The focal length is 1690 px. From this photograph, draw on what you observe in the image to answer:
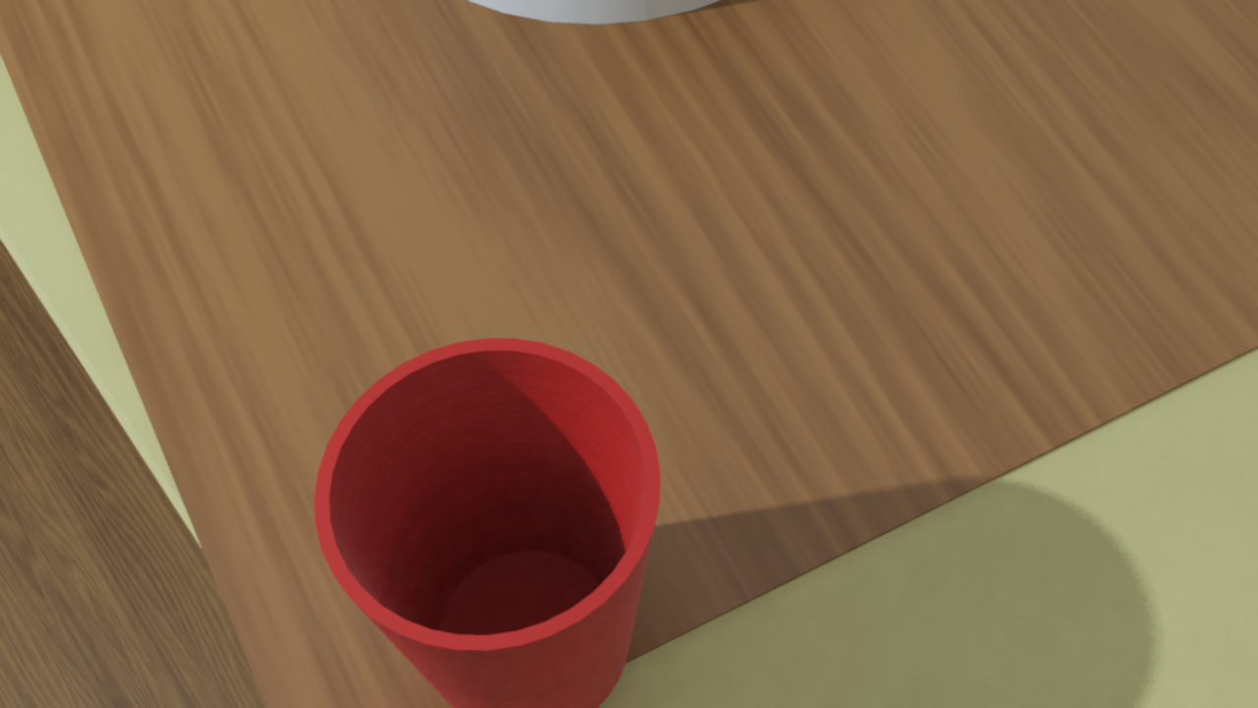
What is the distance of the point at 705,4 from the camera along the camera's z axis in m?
0.50

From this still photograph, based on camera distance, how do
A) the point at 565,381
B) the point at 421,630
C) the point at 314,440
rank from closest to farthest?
the point at 421,630 < the point at 565,381 < the point at 314,440

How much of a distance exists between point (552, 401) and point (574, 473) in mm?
25

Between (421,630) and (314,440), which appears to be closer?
(421,630)

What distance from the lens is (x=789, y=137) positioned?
1.564ft

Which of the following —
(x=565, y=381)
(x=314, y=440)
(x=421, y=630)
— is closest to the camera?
(x=421, y=630)

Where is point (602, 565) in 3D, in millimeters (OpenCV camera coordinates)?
(-6, 50, 397)

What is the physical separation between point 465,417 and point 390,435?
1.8cm

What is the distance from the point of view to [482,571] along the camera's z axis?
0.41 metres

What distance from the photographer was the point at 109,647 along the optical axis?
1.31m

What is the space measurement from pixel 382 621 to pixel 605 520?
0.07 metres

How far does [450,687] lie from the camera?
35.5 cm

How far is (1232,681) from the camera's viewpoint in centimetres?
39.0

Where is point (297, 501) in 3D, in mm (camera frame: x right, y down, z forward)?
(-83, 37, 425)

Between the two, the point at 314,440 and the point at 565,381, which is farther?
the point at 314,440

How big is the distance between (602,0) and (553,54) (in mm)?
21

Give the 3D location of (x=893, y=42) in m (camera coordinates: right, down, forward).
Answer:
(0.077, -0.091, 0.493)

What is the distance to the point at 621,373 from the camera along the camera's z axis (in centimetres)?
44.0

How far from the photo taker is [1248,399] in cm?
42.7

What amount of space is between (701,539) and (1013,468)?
80 millimetres

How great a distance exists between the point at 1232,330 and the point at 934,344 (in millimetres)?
77

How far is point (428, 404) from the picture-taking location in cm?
35.8
